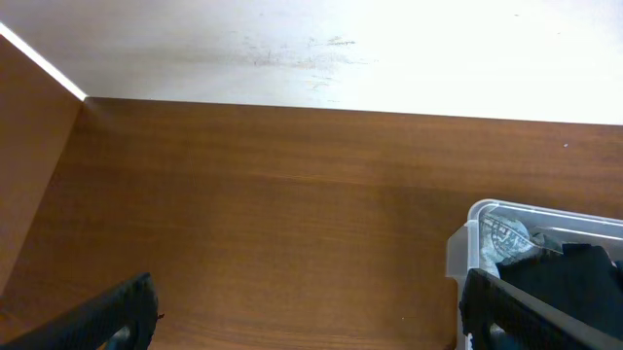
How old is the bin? I can't tell the bin's age from a photo.
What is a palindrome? A palindrome is a word or phrase that reads the same forwards and backwards.
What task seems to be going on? Possibly handling items in a bin
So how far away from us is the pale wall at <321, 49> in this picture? About 45.9 cm.
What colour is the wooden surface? The wooden surface is brown.
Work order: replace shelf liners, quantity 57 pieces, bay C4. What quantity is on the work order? 57 pieces
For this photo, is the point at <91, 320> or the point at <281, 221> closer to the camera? The point at <91, 320>.
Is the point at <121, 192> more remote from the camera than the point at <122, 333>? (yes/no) Yes.
